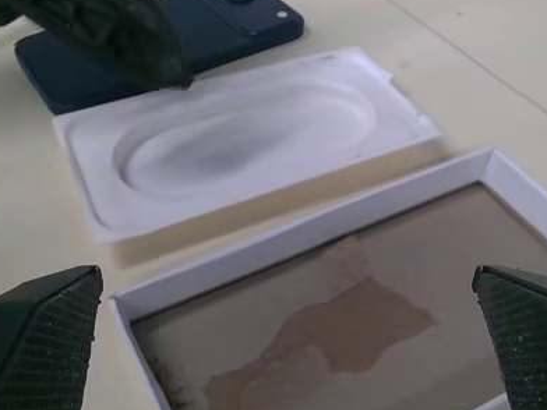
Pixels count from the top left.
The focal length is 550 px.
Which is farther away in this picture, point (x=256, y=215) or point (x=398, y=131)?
Point (x=398, y=131) is further.
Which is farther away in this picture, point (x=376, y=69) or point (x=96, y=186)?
Point (x=376, y=69) is further.
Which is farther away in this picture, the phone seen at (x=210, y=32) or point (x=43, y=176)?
The phone seen at (x=210, y=32) is further.
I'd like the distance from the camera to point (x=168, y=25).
The camera is 11.0 in from point (x=168, y=25).
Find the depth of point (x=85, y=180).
Point (x=85, y=180) sits about 10.1 in away.
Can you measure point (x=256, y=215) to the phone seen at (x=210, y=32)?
About 5.4 in apart.
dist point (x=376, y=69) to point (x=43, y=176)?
I'd say 7.5 in.
